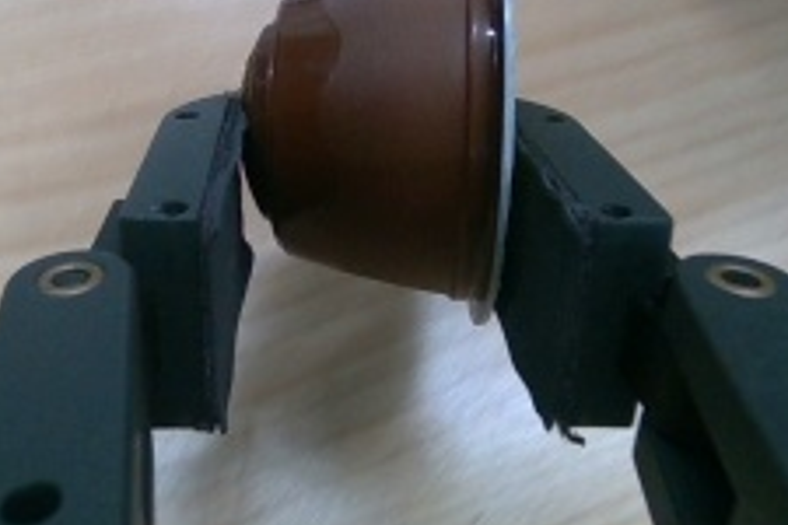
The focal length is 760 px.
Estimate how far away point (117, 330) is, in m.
0.067
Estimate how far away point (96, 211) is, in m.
0.149
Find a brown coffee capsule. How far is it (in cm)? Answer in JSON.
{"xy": [379, 78], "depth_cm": 9.2}
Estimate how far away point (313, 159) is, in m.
0.095
